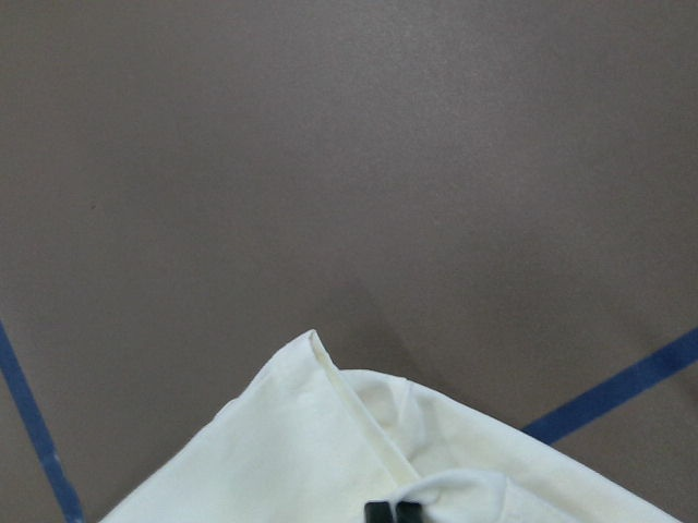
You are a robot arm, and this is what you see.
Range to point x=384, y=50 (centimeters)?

22.5 cm

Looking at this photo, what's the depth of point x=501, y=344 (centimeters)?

19.8 cm

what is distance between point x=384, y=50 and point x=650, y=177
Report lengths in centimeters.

12.2 cm

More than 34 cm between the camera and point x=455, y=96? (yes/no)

no

